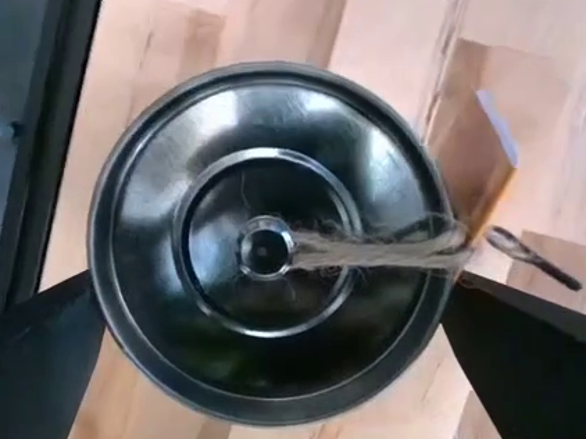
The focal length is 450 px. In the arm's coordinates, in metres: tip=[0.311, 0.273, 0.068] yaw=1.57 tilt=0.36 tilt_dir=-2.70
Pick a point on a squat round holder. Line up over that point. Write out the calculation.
Squat round holder: at (264, 241)
Where the gripper would land: (282, 282)
Error right in the picture: about -0.003 m
Error up in the picture: about 0.012 m
Picture right, in the arm's axes = (cos(yaw), sin(yaw)) = (cos(1.57), sin(1.57)) = (0.001, 1.000)
Picture up, in the arm's axes = (-sin(yaw), cos(yaw)) = (-1.000, 0.001)
Move = error right * picture right + error up * picture up = -0.003 * (0.001, 1.000) + 0.012 * (-1.000, 0.001) = (-0.012, -0.003) m
New position = tip + move = (0.311, 0.273) + (-0.012, -0.003) = (0.299, 0.270) m
Distance to move = sqrt((-0.012)^2 + (-0.003)^2) = 0.012 m
Lined up to begin with (within 0.02 m)? 0.012 < 0.02, so yes
